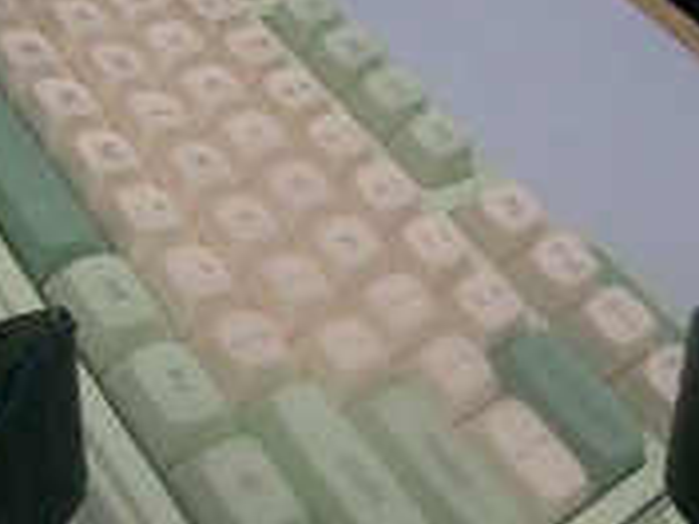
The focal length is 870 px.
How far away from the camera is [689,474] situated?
0.099m

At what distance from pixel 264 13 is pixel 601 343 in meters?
0.137

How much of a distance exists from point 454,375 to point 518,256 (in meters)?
0.045

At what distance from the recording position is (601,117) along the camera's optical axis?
362 millimetres

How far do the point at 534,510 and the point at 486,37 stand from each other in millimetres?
253

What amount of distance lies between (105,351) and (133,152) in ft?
0.179

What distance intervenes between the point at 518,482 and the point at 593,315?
5.1cm

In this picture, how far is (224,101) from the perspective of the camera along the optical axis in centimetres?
21.7

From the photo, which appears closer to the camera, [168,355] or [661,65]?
[168,355]

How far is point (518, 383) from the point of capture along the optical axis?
0.608 ft

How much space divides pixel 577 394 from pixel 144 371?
9.1 cm

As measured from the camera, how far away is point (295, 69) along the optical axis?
232 millimetres

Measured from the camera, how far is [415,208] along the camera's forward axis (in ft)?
0.691

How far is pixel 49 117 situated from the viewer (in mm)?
193

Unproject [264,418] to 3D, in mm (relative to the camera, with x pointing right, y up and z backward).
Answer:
(-16, -29, -159)

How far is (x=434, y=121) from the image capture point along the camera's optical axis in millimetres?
234

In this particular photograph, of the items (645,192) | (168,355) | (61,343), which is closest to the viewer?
(61,343)

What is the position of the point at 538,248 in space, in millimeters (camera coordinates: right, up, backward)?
(45, 3, -212)

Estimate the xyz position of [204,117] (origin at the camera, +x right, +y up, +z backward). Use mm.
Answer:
(-36, 35, -215)

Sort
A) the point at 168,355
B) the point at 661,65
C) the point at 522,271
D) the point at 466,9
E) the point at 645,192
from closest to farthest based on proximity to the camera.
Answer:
the point at 168,355, the point at 522,271, the point at 645,192, the point at 466,9, the point at 661,65

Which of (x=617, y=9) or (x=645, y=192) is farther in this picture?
(x=617, y=9)

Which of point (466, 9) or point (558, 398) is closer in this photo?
point (558, 398)

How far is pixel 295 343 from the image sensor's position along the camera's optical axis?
176 mm
